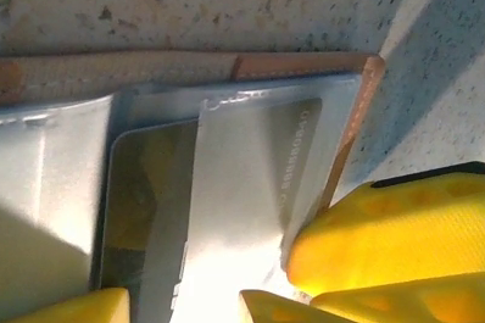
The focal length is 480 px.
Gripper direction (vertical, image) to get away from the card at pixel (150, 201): down.
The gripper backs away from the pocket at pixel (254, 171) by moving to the left.
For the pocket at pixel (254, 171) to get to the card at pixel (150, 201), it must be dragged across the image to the left.
